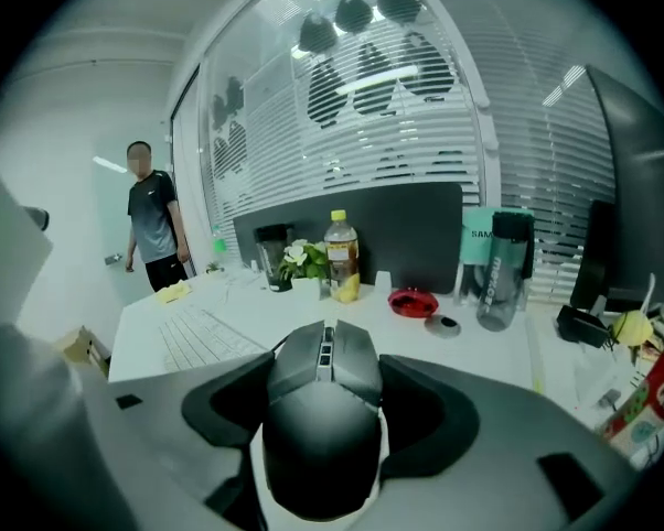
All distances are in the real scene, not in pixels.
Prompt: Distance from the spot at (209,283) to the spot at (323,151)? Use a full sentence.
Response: The spot at (209,283) lies at a distance from the spot at (323,151) of about 66.9 cm.

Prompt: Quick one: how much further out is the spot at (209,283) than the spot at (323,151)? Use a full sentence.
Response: The depth offset of the spot at (209,283) relative to the spot at (323,151) is 17.5 cm.

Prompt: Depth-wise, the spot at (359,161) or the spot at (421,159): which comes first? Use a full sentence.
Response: Of the spot at (359,161) and the spot at (421,159), the shallower in depth is the spot at (421,159).

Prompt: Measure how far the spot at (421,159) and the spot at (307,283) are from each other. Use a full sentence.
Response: Measured in 3D, the distance from the spot at (421,159) to the spot at (307,283) is 38.8 cm.

